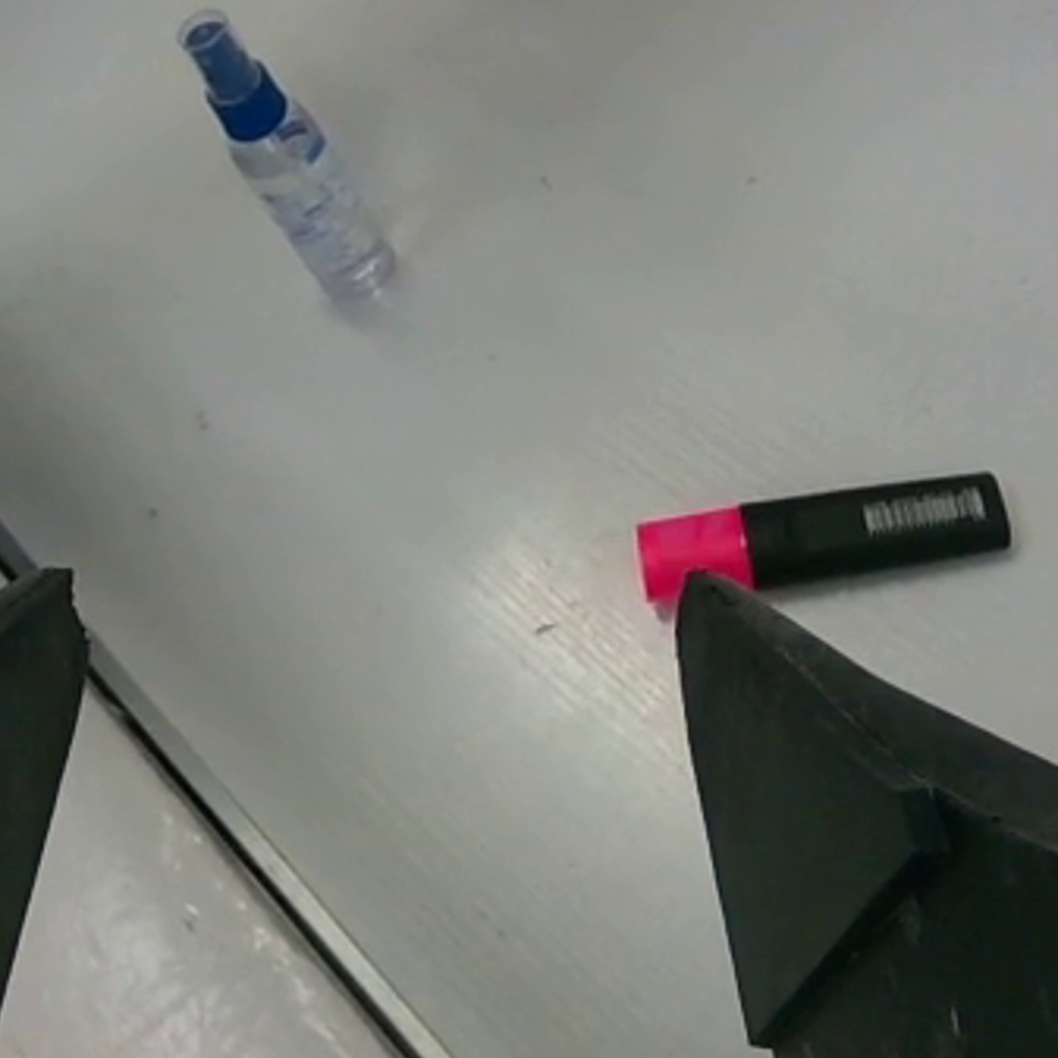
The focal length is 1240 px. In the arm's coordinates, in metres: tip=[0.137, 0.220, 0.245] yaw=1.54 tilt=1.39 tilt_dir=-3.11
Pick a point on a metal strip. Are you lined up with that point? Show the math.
Metal strip: at (149, 733)
Spot straight below the gripper: (705, 898)
Error right in the picture ≈ -0.183 m
Error up in the picture ≈ 0.063 m
Picture right, in the arm's axes = (cos(yaw), sin(yaw)) = (cos(1.54), sin(1.54)) = (0.031, 1.000)
Picture up, in the arm's axes = (-sin(yaw), cos(yaw)) = (-1.000, 0.031)
Move = error right × picture right + error up × picture up = -0.183 × (0.031, 1.000) + 0.063 × (-1.000, 0.031) = (-0.069, -0.181) m
New position = tip + move = (0.137, 0.220) + (-0.069, -0.181) = (0.068, 0.039) m
Distance to move = √((-0.069)² + (-0.181)²) = 0.194 m
Lined up (within 0.02 m)? 0.194 ≥ 0.02, so no
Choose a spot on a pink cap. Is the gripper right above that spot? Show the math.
Pink cap: at (692, 544)
Spot straight below the gripper: (705, 898)
Error right in the picture ≈ 0.009 m
Error up in the picture ≈ 0.097 m
Picture right, in the arm's axes = (cos(yaw), sin(yaw)) = (cos(1.54), sin(1.54)) = (0.031, 1.000)
Picture up, in the arm's axes = (-sin(yaw), cos(yaw)) = (-1.000, 0.031)
Move = error right × picture right + error up × picture up = 0.009 × (0.031, 1.000) + 0.097 × (-1.000, 0.031) = (-0.097, 0.012) m
New position = tip + move = (0.137, 0.220) + (-0.097, 0.012) = (0.040, 0.232) m
Distance to move = √((-0.097)² + 0.012²) = 0.098 m
Lined up (within 0.02 m)? 0.098 ≥ 0.02, so no
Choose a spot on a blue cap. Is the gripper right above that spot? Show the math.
Blue cap: at (246, 98)
Spot straight below the gripper: (705, 898)
Error right in the picture ≈ -0.101 m
Error up in the picture ≈ 0.230 m
Picture right, in the arm's axes = (cos(yaw), sin(yaw)) = (cos(1.54), sin(1.54)) = (0.031, 1.000)
Picture up, in the arm's axes = (-sin(yaw), cos(yaw)) = (-1.000, 0.031)
Move = error right × picture right + error up × picture up = -0.101 × (0.031, 1.000) + 0.230 × (-1.000, 0.031) = (-0.233, -0.094) m
New position = tip + move = (0.137, 0.220) + (-0.233, -0.094) = (-0.096, 0.126) m
Distance to move = √((-0.233)² + (-0.094)²) = 0.251 m
Lined up (within 0.02 m)? 0.251 ≥ 0.02, so no
